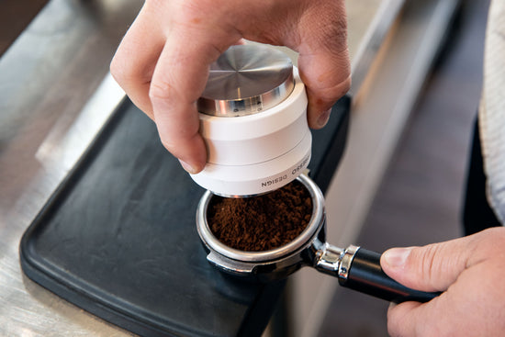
Estimate depth: the chrome portafilter rim. Give it in metres. Roughly is fine.

roughly 0.40 m

Depth to the stainless steel knob, please. Give it in metres. Roughly is fine.

roughly 0.36 m

I want to know how far the black portafilter handle is from the camera. Give it in metres. Roughly is fine.

roughly 0.40 m

what depth is the coffee grounds in basket at
Give it in metres. Roughly is fine.

roughly 0.41 m

So how far away from us is the spot at pixel (88, 187) in this picture, in metres? Roughly is fine.

roughly 0.47 m

Estimate how far the coffee grounds in basket at (261, 218) lies from the spot at pixel (365, 275) in the physical scene. Give it in metres. Roughly is fine.

roughly 0.06 m

